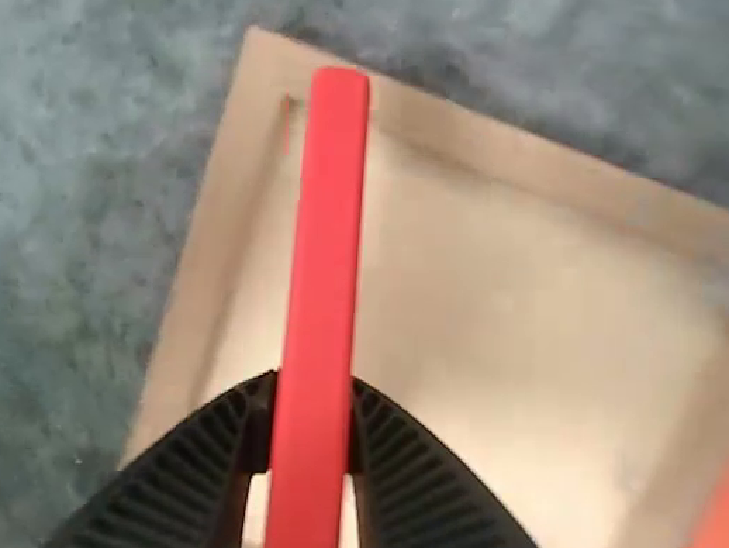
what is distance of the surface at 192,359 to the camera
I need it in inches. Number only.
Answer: 5.4
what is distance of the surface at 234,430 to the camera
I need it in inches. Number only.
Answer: 4.1
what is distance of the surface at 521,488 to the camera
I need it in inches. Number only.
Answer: 5.9
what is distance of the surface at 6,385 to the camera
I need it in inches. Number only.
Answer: 6.0
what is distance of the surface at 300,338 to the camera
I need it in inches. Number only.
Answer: 3.8
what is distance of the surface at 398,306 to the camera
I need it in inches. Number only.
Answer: 5.4
